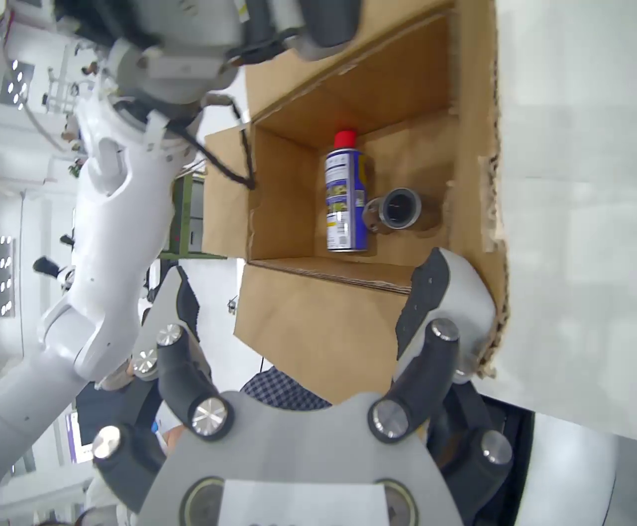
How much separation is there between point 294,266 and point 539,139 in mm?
334

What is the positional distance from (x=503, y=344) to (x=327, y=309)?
0.227 metres

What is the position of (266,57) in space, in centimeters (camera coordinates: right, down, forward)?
(-2.5, -11.1, 13.0)

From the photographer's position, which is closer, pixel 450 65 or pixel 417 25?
pixel 417 25

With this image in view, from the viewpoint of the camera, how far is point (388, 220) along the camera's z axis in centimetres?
30.1

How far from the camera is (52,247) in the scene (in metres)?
4.167

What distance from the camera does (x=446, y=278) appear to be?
8.3cm

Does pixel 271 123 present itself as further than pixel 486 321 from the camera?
Yes

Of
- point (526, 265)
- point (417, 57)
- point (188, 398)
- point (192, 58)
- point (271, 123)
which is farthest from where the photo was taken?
point (271, 123)

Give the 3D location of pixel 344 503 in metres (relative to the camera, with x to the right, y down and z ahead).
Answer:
(0.007, 0.050, 0.044)

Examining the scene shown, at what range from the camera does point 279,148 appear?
41.7 centimetres

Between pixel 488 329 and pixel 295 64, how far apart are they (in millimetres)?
342

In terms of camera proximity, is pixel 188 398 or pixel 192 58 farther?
pixel 192 58

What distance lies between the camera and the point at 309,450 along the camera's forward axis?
0.052m

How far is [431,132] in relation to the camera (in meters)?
0.325

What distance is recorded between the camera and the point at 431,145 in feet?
1.069

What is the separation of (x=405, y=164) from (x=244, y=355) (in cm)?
190.5

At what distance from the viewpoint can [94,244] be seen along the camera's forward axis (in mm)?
217

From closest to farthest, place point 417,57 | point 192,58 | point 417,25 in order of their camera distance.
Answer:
1. point 192,58
2. point 417,25
3. point 417,57

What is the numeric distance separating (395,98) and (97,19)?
0.298 metres

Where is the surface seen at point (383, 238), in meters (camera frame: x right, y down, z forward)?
(0.116, -0.022, 0.384)

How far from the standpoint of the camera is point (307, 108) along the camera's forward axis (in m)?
0.327

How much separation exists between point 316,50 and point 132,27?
0.089 metres
